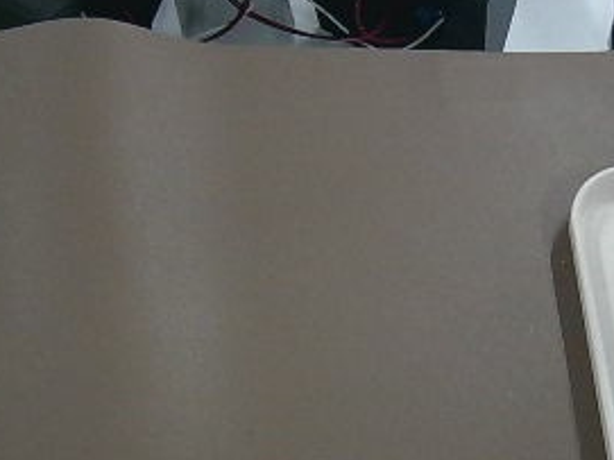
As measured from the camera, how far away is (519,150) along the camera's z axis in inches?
18.19

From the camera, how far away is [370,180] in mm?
446

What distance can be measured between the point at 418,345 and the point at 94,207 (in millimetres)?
137

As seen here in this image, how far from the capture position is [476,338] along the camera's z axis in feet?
1.319

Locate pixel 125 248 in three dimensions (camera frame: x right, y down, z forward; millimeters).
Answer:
(-69, 8, 418)

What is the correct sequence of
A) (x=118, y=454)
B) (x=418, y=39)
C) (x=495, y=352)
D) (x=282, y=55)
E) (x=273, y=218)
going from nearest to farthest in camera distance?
(x=118, y=454) < (x=495, y=352) < (x=273, y=218) < (x=282, y=55) < (x=418, y=39)

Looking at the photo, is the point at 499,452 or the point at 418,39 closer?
the point at 499,452

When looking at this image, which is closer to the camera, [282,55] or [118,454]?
[118,454]

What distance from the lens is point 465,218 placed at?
437 millimetres

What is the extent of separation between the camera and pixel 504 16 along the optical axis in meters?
0.560

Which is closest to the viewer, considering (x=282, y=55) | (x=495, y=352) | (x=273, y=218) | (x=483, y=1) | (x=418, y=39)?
(x=495, y=352)

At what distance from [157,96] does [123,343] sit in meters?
0.121

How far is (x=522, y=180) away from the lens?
1.483 ft

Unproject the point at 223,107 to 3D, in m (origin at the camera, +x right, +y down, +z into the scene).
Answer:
(-0.035, -0.051, 0.464)

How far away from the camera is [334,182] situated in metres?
0.444

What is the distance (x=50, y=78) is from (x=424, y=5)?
0.675ft

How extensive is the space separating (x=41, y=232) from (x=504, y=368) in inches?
7.23

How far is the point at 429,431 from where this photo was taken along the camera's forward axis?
0.377 m

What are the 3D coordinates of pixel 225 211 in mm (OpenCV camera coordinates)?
(-32, -7, 431)

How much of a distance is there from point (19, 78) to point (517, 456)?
0.847ft

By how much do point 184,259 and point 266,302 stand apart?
0.119 feet

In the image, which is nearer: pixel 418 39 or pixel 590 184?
pixel 590 184

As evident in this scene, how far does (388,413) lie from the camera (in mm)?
380
